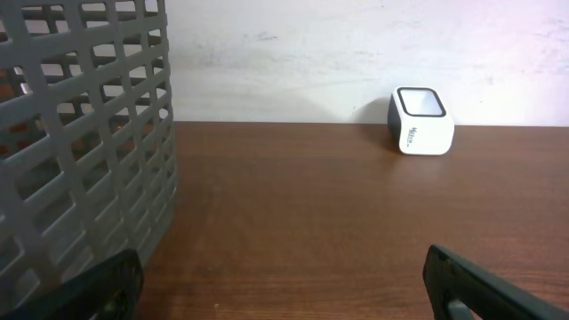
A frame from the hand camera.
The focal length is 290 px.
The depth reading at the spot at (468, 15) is 0.528 metres.
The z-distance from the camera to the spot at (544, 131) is 0.613 metres.
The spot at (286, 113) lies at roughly 0.629 metres from the camera.
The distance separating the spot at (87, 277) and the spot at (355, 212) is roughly 0.337 metres.
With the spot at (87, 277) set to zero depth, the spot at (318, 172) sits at 0.389 metres.
